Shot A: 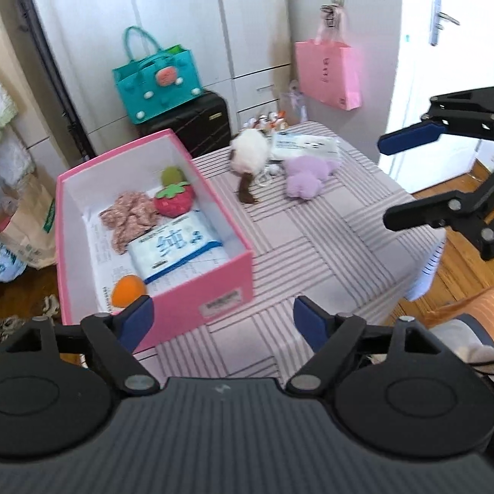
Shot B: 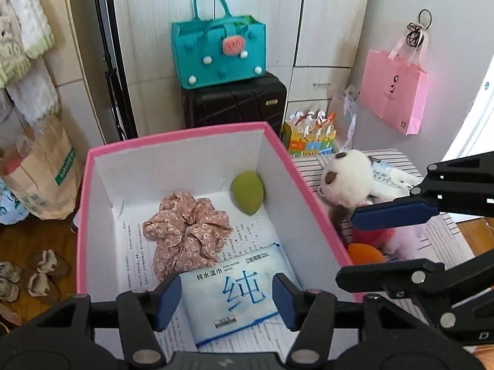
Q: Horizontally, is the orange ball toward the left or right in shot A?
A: Left.
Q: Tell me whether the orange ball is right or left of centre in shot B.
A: Right.
